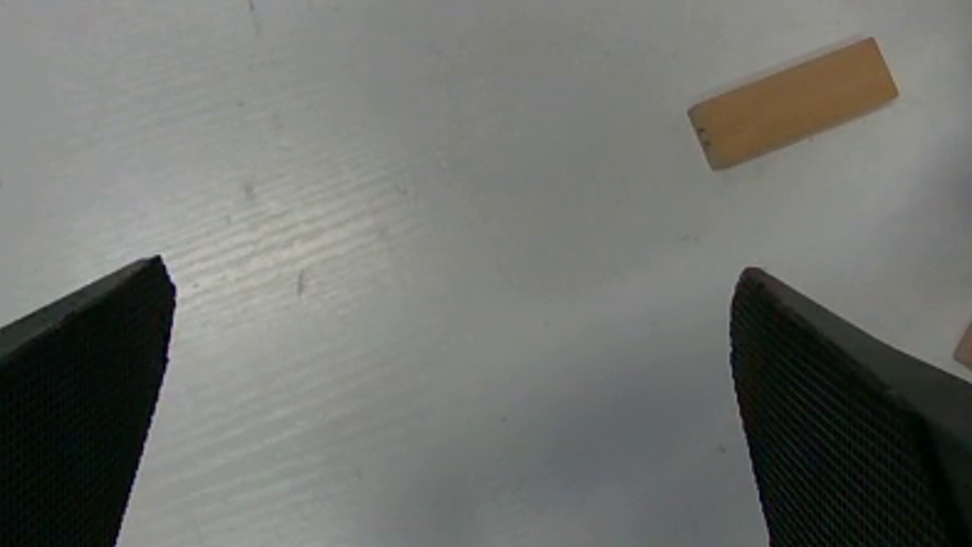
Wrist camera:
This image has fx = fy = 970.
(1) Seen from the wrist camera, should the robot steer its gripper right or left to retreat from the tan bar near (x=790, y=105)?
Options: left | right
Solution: left
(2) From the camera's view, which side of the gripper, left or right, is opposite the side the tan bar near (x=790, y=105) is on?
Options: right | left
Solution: left
